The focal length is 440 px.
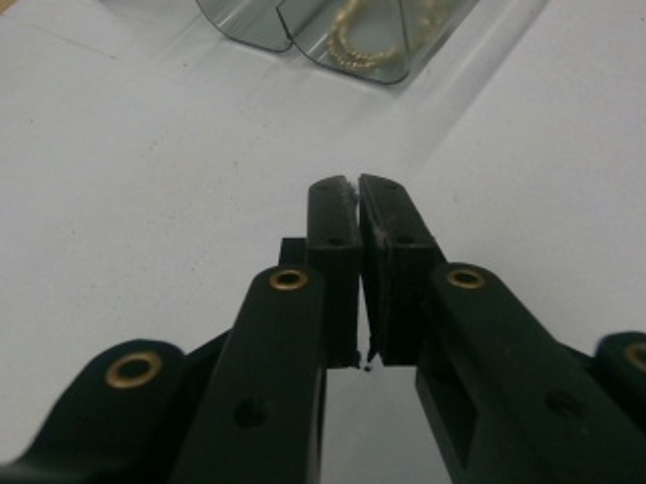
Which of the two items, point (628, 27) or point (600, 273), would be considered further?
point (628, 27)

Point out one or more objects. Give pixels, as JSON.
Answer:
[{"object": "chain", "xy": [366, 39]}]

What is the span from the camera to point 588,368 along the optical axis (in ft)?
0.21

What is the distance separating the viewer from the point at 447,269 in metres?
0.08

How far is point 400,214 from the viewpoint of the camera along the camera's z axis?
97 mm

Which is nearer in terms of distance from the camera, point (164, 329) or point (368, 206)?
point (368, 206)

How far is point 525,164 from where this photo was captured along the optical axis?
0.14m

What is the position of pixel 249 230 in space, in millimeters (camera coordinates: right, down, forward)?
(-26, -4, 157)

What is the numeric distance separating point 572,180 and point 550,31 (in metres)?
0.07

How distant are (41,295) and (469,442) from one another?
0.552 ft

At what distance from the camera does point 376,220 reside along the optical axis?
0.10 m

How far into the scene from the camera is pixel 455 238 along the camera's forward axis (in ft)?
0.43

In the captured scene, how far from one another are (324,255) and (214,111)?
134mm

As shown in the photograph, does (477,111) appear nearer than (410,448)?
No

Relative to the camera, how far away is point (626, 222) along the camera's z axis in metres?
0.12

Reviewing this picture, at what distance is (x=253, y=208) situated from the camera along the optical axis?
6.35 inches

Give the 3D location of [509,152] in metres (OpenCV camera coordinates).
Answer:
(0.061, -0.029, 0.142)

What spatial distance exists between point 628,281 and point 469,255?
4.1 centimetres
